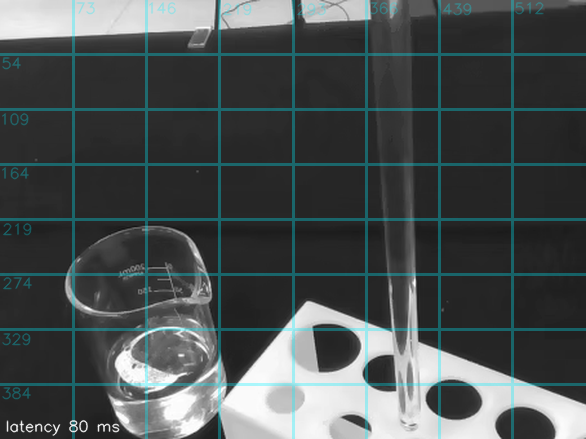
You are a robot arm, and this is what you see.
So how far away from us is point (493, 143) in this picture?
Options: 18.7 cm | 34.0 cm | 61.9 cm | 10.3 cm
61.9 cm
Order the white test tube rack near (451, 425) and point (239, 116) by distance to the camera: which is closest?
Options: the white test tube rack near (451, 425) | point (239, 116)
the white test tube rack near (451, 425)
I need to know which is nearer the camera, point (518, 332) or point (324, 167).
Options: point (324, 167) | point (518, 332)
point (518, 332)
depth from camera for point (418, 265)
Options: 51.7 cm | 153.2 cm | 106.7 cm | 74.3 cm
51.7 cm
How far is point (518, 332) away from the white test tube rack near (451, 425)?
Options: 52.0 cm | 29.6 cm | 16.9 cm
16.9 cm
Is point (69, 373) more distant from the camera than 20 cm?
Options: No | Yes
Yes
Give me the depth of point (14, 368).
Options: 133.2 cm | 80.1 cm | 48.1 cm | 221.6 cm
48.1 cm
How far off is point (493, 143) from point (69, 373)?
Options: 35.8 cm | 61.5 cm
35.8 cm
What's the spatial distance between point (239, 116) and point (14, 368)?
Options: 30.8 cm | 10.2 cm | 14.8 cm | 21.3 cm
30.8 cm
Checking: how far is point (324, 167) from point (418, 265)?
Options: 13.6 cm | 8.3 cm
13.6 cm
